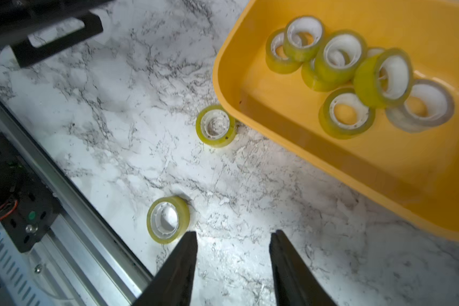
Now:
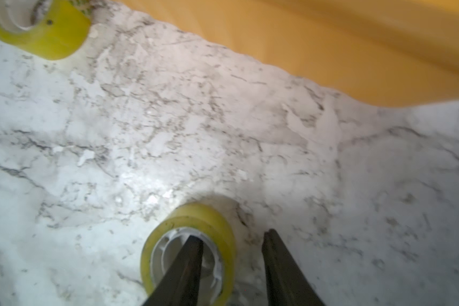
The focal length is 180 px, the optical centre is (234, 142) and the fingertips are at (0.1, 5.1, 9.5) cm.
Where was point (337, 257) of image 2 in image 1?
[363, 290]
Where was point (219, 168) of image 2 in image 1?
[297, 222]
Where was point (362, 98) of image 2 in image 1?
[380, 202]
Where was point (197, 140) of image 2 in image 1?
[285, 204]
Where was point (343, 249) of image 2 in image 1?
[366, 285]
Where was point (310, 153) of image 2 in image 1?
[349, 225]
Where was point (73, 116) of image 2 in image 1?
[220, 178]
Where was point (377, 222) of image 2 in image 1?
[388, 273]
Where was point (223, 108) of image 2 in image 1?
[301, 190]
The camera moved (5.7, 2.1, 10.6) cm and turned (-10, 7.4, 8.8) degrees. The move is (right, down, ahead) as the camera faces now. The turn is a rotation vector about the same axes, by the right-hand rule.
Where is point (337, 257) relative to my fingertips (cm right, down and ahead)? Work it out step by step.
Same point in image 1: (363, 290)
Lens distortion: small, but non-square pixels can throw off triangulation
Estimated depth ≈ 9.5 cm
Right of the camera ≈ 5.5 cm
Down from the camera ≈ 5.7 cm
From the fingertips = (right, down, depth) − fingertips = (5.5, 5.7, 9.5) − (0.1, 5.1, 9.5) = (5.4, 0.6, 0.0) cm
Would closing now pinch that exact spot? no
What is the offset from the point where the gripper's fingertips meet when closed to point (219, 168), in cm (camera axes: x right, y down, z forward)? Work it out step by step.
Same point in image 1: (297, 222)
Lens distortion: small
Corrected for the turn = (297, 222) rotated by (10, -7.4, -8.8) degrees = (277, 177)
Shift in x = 277 − 219 = 58 px
Pixels from centre = 277 − 234 = 43 px
Depth = (focal length × move right − pixels from centre × move ahead) / shift = (180 × 5.7 − 43 × 10.6) / 58 = (1026 − 455.8) / 58 = 570.2 / 58 = 9.8 cm
Right of the camera = (x − centre x) × depth / focal length = (219 − 234) × 9.8 / 180 = -0.8 cm
Down from the camera = (y − centre y) × depth / focal length = (168 − 142) × 9.8 / 180 = 1.4 cm
From the fingertips = (right, down, depth) − fingertips = (-0.8, 1.4, 9.8) − (0.1, 5.1, 9.5) = (-0.9, -3.7, 0.3) cm
Would closing now pinch that exact spot? no
